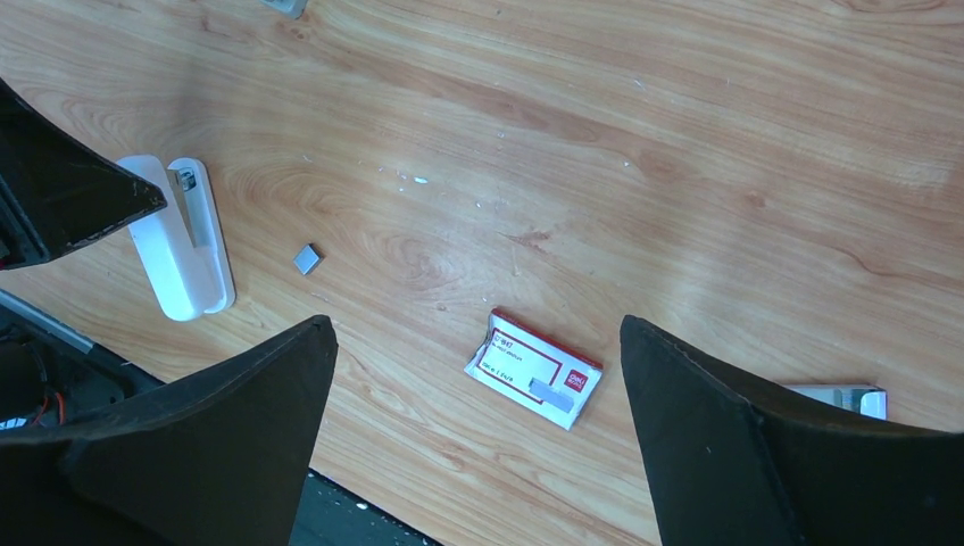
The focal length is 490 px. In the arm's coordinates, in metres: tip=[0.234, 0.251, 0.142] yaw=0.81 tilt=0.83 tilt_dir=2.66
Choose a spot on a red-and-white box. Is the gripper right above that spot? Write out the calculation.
Red-and-white box: at (523, 364)
Where the gripper would land: (538, 283)
Gap right in the image ≈ -0.006 m
Gap up in the image ≈ -0.043 m
Image right, in the arm's axes = (cos(yaw), sin(yaw)) = (cos(0.81), sin(0.81)) = (0.689, 0.724)
Image up, in the arm's axes = (-sin(yaw), cos(yaw)) = (-0.724, 0.689)
Move = gap right × image right + gap up × image up = -0.006 × (0.689, 0.724) + (-0.043) × (-0.724, 0.689) = (0.027, -0.034) m
New position = tip + move = (0.234, 0.251) + (0.027, -0.034) = (0.261, 0.217) m
Distance to move = √(0.027² + (-0.034)²) = 0.043 m
Lined up (within 0.02 m)? 0.043 ≥ 0.02, so no
